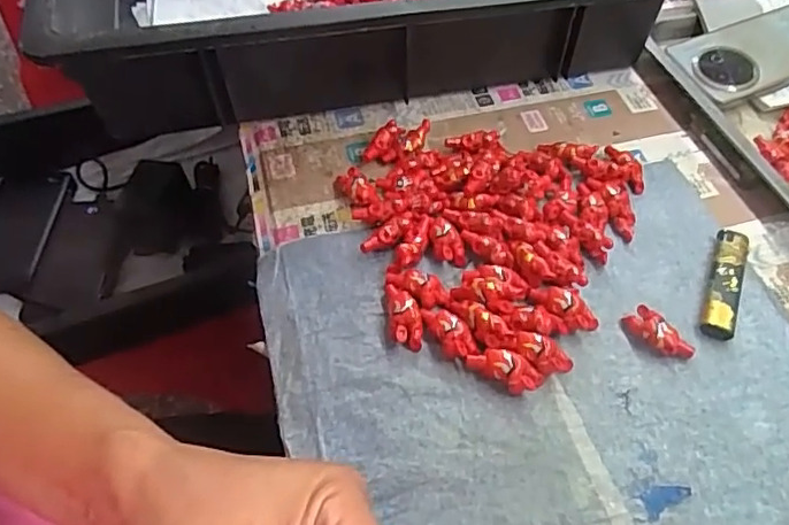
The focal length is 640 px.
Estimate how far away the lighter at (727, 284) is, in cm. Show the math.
Edges: (734, 231), (715, 339)
Physical size ≈ 6.9 cm
Apparent size = √((734 − 715)² + (339 − 231)²) = 110 px
Depth = focal length × physical size / apparent size = 640 × 6.9 / 110 = 40.1 cm
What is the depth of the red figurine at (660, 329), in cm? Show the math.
Edges: (629, 313), (689, 359)
Physical size ≈ 4.4 cm
Apparent size = √((689 − 629)² + (359 − 313)²) = 76 px
Depth = focal length × physical size / apparent size = 640 × 4.4 / 76 = 37.1 cm
